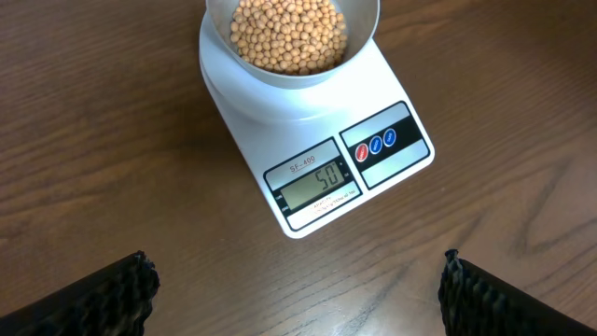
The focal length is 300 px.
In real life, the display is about 0.05 m long.
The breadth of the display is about 0.02 m.
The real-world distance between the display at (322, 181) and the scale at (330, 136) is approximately 0.04 m.
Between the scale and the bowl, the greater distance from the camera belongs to the scale.
